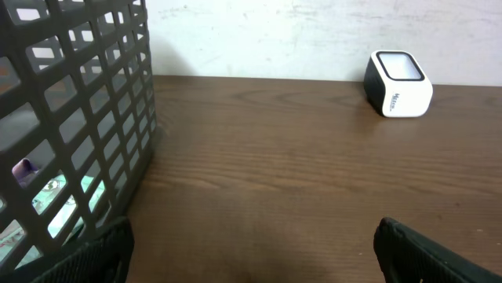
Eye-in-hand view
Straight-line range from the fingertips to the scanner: 44.5 cm.
